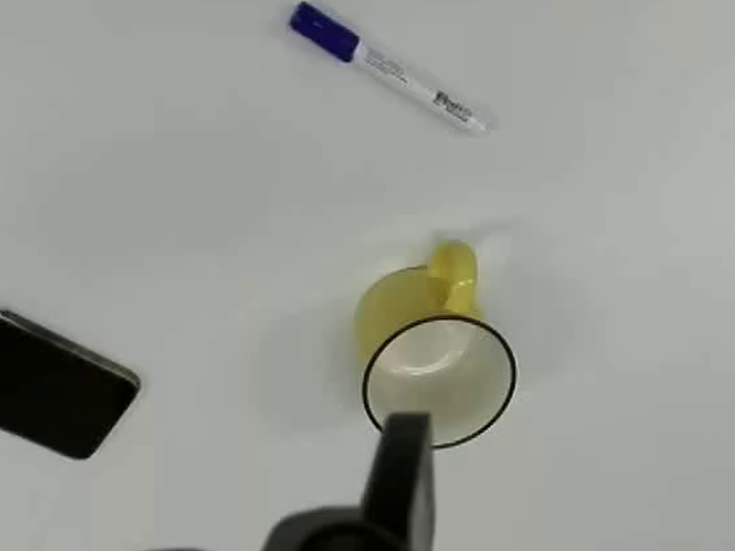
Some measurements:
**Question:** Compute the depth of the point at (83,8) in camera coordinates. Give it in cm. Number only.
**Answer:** 56.2

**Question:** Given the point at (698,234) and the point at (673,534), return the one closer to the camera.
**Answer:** point at (698,234)

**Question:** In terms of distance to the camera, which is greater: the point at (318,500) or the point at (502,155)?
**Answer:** point at (318,500)

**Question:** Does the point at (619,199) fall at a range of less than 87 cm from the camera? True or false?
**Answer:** True.

